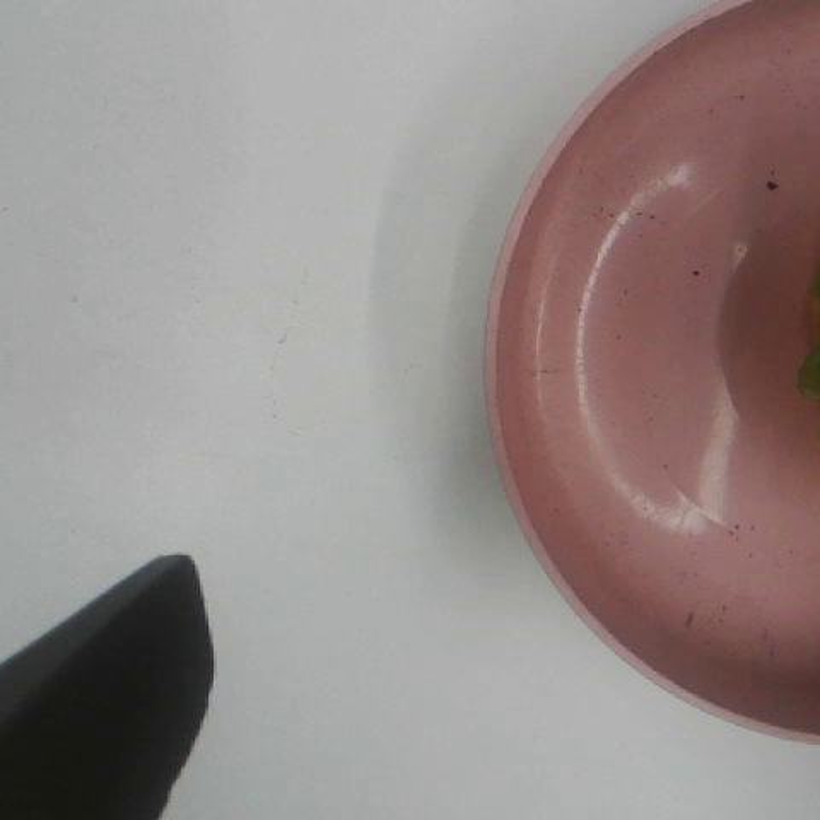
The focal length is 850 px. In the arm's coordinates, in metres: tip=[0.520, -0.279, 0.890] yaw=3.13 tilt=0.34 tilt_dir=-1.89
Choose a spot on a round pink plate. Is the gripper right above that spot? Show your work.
Round pink plate: pixel (643, 392)
Spot straight below the gripper: (448, 470)
Offset right in the picture: about 0.050 m
Offset up in the picture: about 0.024 m
Picture right, in the arm's axes = (cos(yaw), sin(yaw)) = (cos(3.13), sin(3.13)) = (-1.000, 0.012)
Picture up, in the arm's axes = (-sin(yaw), cos(yaw)) = (-0.012, -1.000)
Move = offset right * picture right + offset up * picture up = 0.050 * (-1.000, 0.012) + 0.024 * (-0.012, -1.000) = (-0.050, -0.023) m
Goal = tip + move = (0.520, -0.279) + (-0.050, -0.023) = (0.470, -0.302) m
Distance to move = sqrt((-0.050)^2 + (-0.023)^2) = 0.055 m
Lined up (within 0.02 m)? 0.055 >= 0.02, so no
